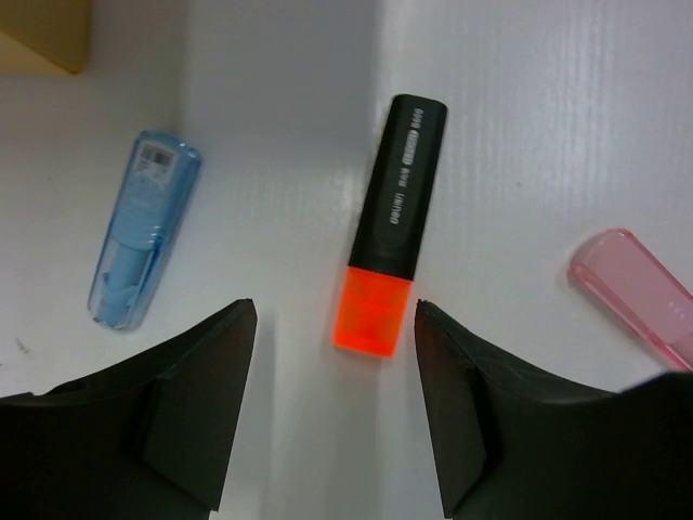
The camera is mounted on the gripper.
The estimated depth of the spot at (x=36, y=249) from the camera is 0.19 m.
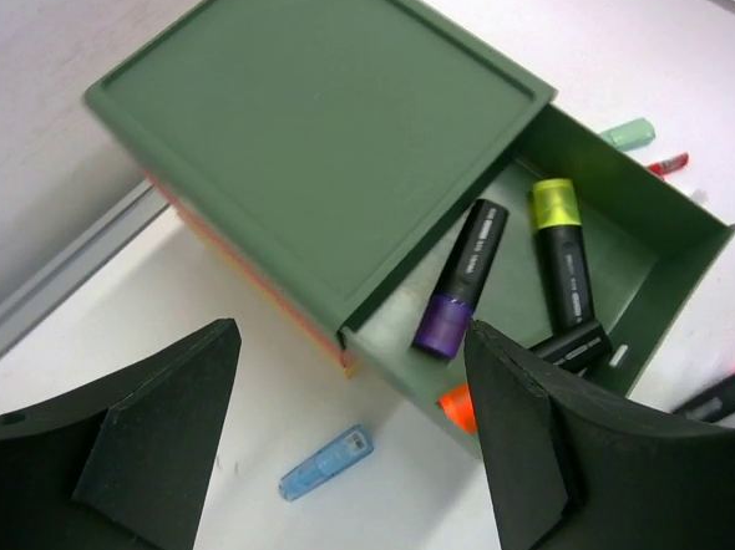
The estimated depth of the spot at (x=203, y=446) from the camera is 0.12 m.
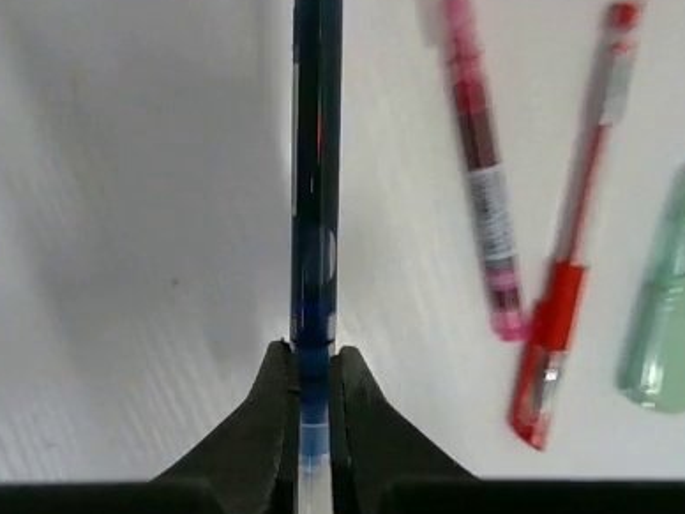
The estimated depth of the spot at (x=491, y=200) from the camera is 0.22 m.
